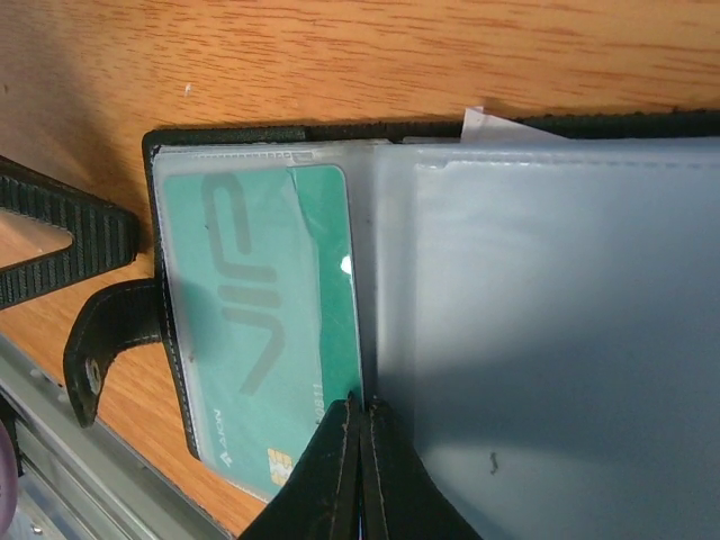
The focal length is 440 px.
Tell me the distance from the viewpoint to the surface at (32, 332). 8.1 inches
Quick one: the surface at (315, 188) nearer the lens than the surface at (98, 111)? Yes
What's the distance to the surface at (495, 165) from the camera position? 2.7 inches
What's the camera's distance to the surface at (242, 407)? 4.5 inches
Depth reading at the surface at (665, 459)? 2.6 inches
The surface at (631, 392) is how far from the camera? 2.6 inches
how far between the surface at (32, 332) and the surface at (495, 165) 9.0 inches
